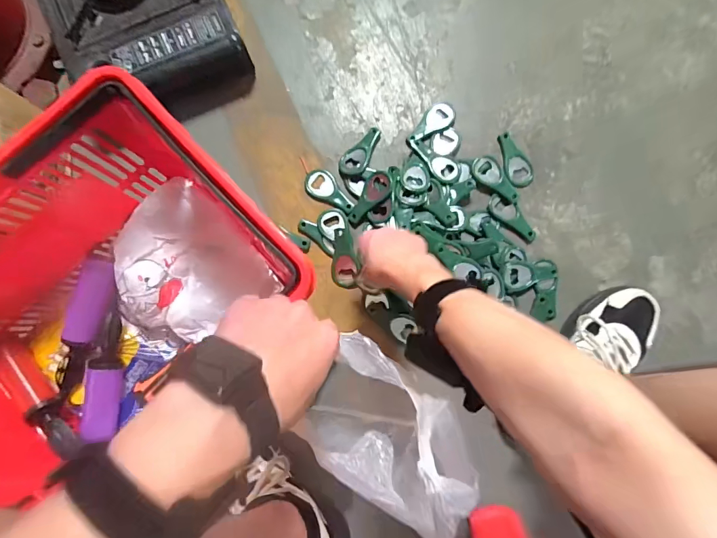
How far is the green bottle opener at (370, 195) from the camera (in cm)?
64.6
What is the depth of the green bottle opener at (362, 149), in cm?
66.0
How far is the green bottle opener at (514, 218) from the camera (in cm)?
65.8
